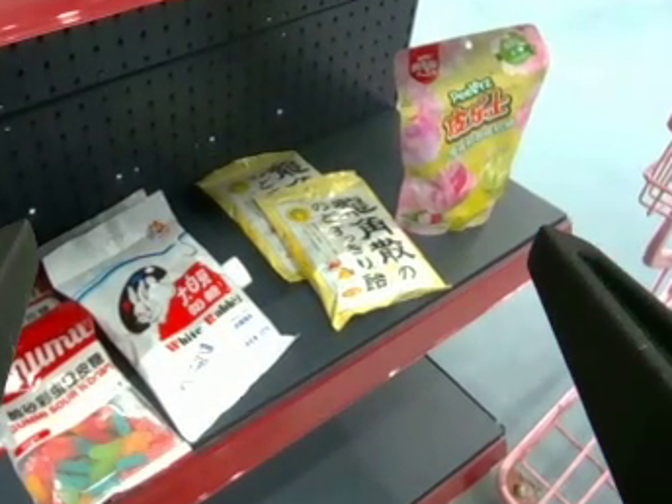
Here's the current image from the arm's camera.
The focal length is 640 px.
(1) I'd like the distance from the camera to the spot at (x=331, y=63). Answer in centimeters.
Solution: Roughly 76.9 centimeters.
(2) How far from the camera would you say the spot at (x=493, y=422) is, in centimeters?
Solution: 97.8 centimeters, roughly.
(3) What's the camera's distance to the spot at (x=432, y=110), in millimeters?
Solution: The spot at (x=432, y=110) sits about 633 millimeters away.
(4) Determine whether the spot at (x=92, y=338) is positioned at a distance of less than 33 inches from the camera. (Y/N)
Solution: Y.
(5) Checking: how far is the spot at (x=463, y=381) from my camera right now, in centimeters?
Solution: Approximately 111.8 centimeters.
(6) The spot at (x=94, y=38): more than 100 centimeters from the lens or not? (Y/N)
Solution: N.
